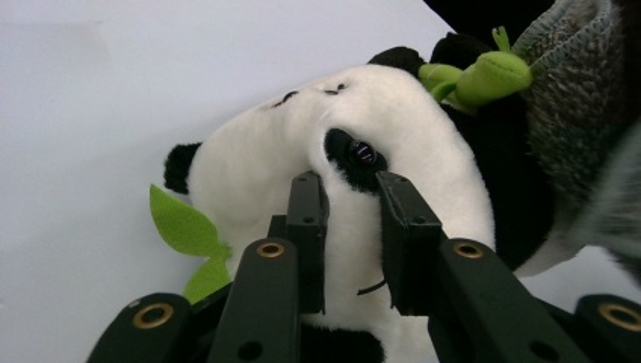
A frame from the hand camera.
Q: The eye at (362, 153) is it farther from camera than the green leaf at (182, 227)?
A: No
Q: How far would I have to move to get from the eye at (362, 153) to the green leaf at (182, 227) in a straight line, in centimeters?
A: roughly 9.9 centimeters
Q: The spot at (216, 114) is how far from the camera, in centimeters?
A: That's 22.6 centimeters.
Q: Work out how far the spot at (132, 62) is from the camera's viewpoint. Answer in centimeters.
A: It's about 21.8 centimeters away.
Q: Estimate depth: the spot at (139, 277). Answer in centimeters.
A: It's roughly 15.7 centimeters from the lens.
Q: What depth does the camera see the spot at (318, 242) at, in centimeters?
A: 7.7 centimeters, roughly.
